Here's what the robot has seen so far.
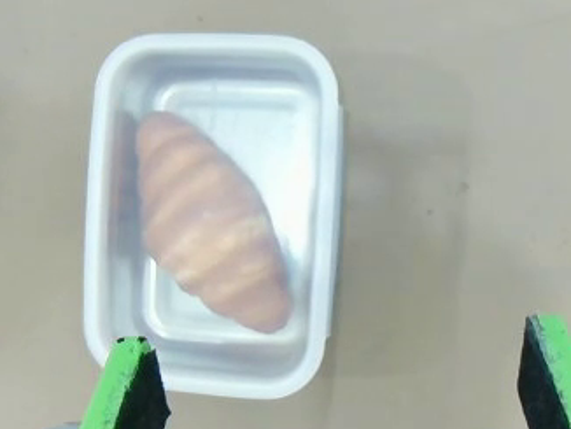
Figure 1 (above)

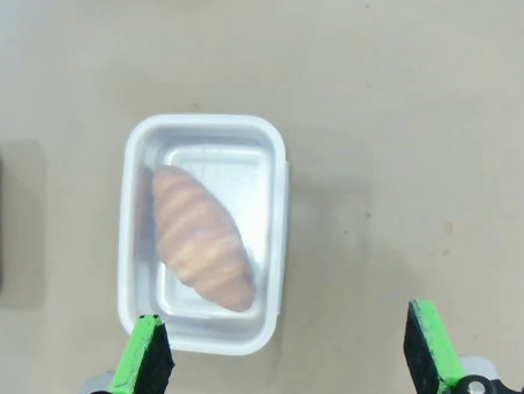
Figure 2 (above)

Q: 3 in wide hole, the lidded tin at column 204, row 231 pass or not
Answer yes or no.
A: No.
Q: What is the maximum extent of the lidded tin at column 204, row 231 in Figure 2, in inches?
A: 8.2
